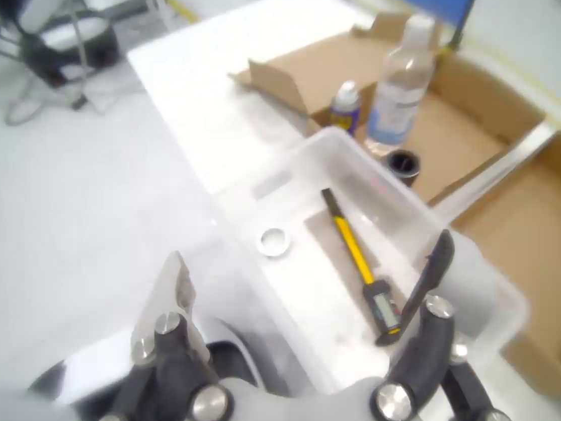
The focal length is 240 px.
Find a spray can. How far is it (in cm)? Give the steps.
Location: (346, 103)
Opposite edges: (331, 104), (360, 109)
Apparent size = √((360 - 331)² + (109 - 104)²) = 29 px
Actual size ≈ 4.1 cm
Distance from the camera = focal length · actual size / apparent size = 240 · 4.1 / 29 = 33.9 cm
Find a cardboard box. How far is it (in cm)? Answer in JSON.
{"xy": [469, 120], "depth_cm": 43.8}
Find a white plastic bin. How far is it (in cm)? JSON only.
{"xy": [398, 228], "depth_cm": 31.5}
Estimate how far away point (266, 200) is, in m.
0.334
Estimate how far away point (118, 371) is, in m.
0.625
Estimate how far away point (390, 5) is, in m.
2.269
